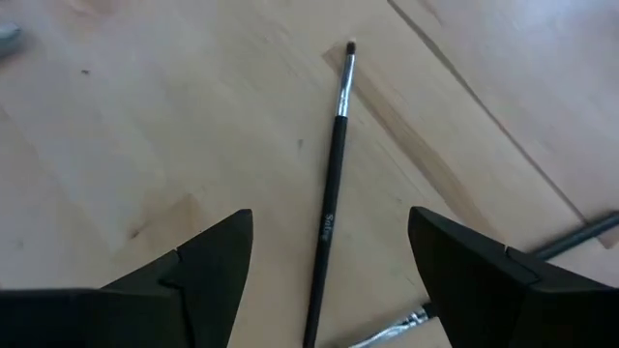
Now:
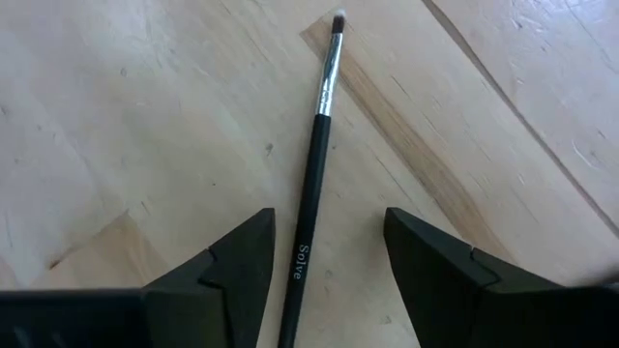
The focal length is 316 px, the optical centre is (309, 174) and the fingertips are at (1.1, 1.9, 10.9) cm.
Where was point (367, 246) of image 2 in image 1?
[378, 216]
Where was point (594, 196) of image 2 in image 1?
[549, 176]
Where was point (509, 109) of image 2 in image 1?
[482, 110]
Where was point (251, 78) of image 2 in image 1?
[286, 90]
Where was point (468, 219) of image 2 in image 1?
[457, 198]
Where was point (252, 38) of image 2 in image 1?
[286, 60]
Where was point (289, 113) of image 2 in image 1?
[315, 115]
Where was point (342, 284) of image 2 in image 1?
[359, 245]
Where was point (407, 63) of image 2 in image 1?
[404, 76]
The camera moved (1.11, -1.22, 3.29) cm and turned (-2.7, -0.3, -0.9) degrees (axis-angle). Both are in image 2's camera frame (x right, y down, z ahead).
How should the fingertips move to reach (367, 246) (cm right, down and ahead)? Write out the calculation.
In image 1: (378, 216)
Lens distortion: small
Without the rotation = (378, 216) rotated by (2.7, 0.3, 0.9) degrees = (379, 202)
Parallax in y = 202 - 246 = -44 px
Pixels from centre = 202 - 174 = 28 px
Depth = (focal length * move down - pixels from centre * move ahead) / parallax = (316 * (-1.22) - 28 * 3.29) / (-44) = (-385.52 - 92.12) / (-44) = -477.64 / (-44) = 10.9 cm
Right of the camera = (x - centre x) * depth / focal length = (367 - 309) * 10.9 / 316 = 2.0 cm
Down from the camera = (y - centre y) * depth / focal length = (246 - 174) * 10.9 / 316 = 2.5 cm
Offset = (right, down, depth) - fingertips = (2.0, 2.5, 10.9) - (1.1, 1.9, 10.9) = (0.9, 0.6, 0.0) cm
Would the fingertips close on that exact spot? yes
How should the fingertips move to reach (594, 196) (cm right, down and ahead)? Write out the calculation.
In image 1: (549, 176)
Lens distortion: small
Without the rotation = (549, 176) rotated by (2.7, 0.3, 0.9) degrees = (552, 165)
Parallax in x = 552 - 594 = -42 px
Pixels from centre = 552 - 309 = 243 px
Depth = (focal length * move right - pixels from centre * move ahead) / parallax = (316 * 1.11 - 243 * 3.29) / (-42) = (350.76 - 799.47) / (-42) = -448.71 / (-42) = 10.7 cm
Right of the camera: about 9.8 cm
Down from the camera: about 0.7 cm
Offset = (right, down, depth) - fingertips = (9.8, 0.7, 10.7) - (1.1, 1.9, 10.9) = (8.7, -1.2, -0.2) cm
Would the fingertips close on that exact spot? no
